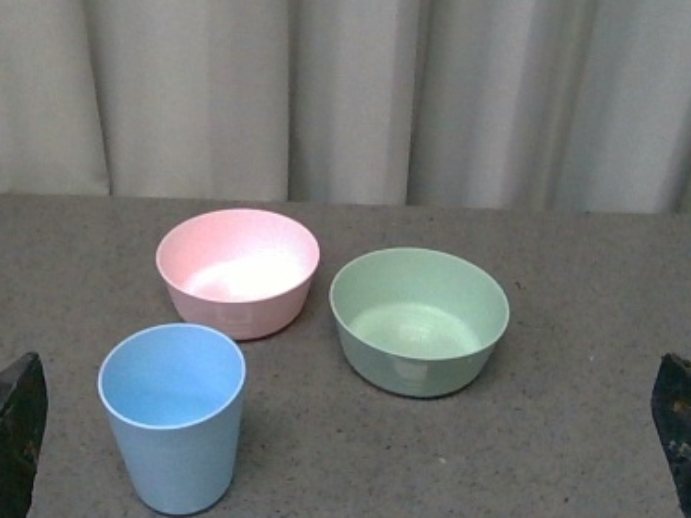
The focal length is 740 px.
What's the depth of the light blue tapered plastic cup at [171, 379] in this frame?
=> Approximately 428 mm.
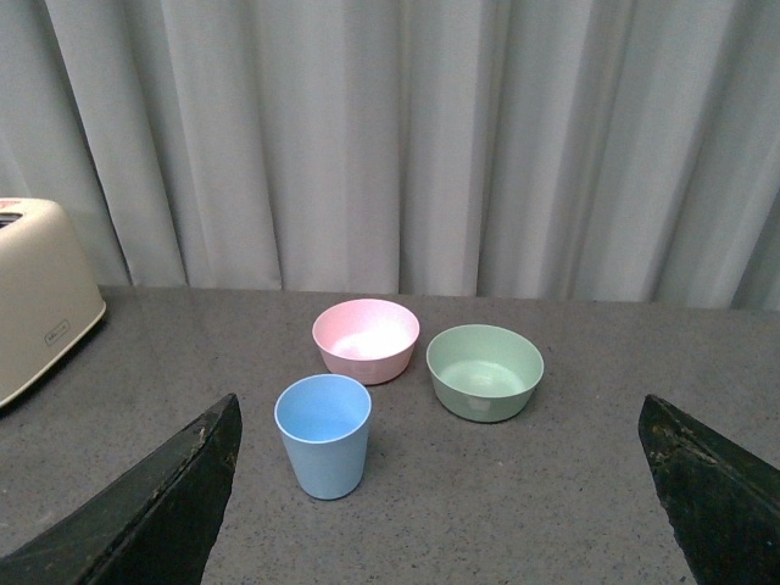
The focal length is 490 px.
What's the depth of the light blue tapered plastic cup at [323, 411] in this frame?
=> Approximately 429 mm.
